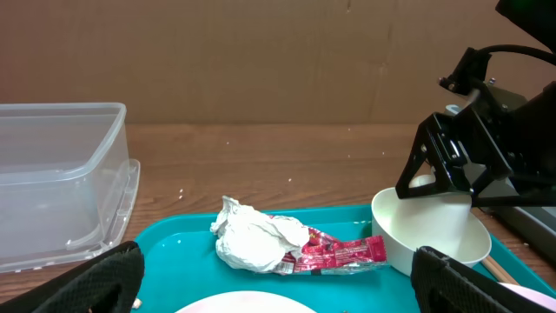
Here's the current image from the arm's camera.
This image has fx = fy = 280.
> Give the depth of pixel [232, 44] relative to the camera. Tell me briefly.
53.4 cm from the camera.
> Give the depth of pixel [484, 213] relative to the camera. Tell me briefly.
40.3 cm from the camera.
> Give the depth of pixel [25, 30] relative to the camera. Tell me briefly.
47.6 cm from the camera.
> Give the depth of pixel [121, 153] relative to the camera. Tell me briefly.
36.1 cm from the camera.
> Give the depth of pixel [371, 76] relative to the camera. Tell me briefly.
60.8 cm from the camera.
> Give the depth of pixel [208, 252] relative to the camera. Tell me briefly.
30.3 cm from the camera.
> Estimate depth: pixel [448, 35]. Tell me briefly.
59.1 cm, roughly.
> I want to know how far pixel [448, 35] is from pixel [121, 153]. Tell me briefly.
I get 65.8 cm.
